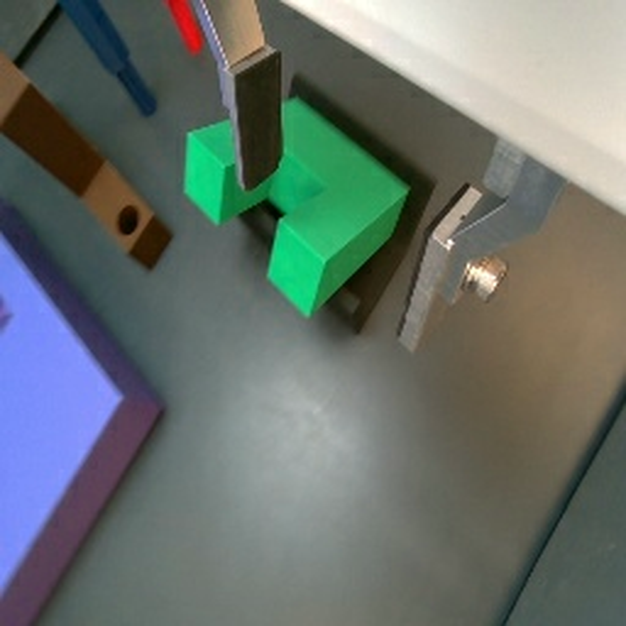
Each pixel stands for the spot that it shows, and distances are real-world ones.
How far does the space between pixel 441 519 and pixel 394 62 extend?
0.730 feet

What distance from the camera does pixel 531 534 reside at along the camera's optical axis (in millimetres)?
229

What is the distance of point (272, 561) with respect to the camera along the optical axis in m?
0.252

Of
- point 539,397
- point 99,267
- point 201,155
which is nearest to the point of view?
point 201,155

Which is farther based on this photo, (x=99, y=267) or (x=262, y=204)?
(x=99, y=267)

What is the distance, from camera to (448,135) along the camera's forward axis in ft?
0.946

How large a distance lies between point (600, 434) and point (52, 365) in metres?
0.348

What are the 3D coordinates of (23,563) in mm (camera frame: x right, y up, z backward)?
(-171, -113, -230)

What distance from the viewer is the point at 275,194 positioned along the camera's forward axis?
0.826 feet

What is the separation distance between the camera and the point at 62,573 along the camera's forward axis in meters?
0.273

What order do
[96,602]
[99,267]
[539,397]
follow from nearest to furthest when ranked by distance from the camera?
[539,397] < [96,602] < [99,267]

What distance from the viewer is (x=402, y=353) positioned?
0.264 meters

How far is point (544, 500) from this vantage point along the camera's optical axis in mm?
232

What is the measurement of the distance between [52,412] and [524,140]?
27.4 centimetres

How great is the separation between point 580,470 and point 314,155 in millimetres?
219

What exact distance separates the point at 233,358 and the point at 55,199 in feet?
0.683

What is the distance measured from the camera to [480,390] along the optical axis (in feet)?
0.821

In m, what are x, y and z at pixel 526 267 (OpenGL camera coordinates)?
(0.151, 0.025, -0.260)

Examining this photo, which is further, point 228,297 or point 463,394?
point 228,297

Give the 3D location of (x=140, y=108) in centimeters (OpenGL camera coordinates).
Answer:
(-14.5, 13.6, -33.3)

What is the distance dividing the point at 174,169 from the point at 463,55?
0.984ft

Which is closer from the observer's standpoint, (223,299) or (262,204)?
(262,204)

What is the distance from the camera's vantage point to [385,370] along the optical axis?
10.37 inches
